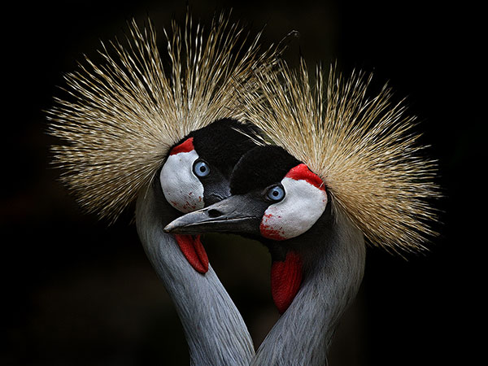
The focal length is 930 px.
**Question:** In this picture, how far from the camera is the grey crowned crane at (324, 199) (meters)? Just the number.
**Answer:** 0.561

